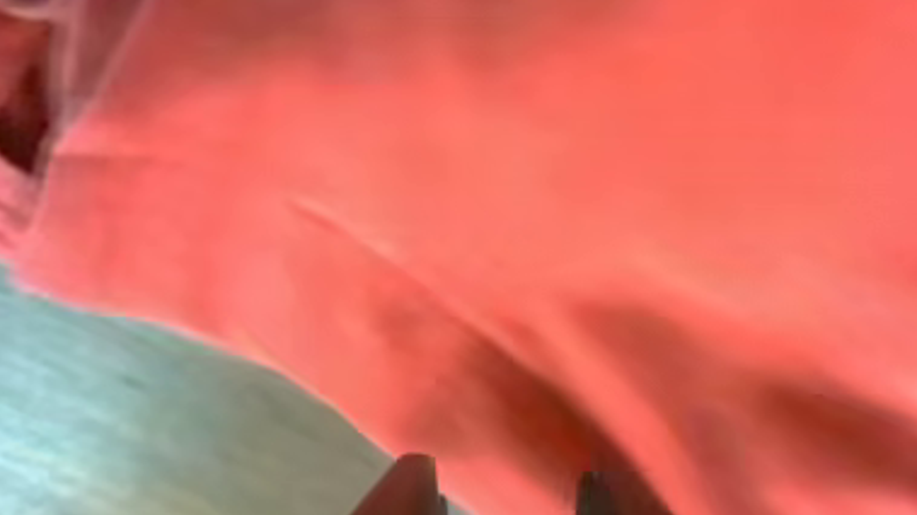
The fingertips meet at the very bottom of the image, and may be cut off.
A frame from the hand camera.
[INFO] vertical aim offset for the orange-red fabric at [671, 117], gripper frame: up: 3 centimetres
[INFO] gripper advance to level with the orange-red fabric at [671, 117]: 5 centimetres
[INFO] the orange-red fabric at [671, 117] horizontal side vs hand: right
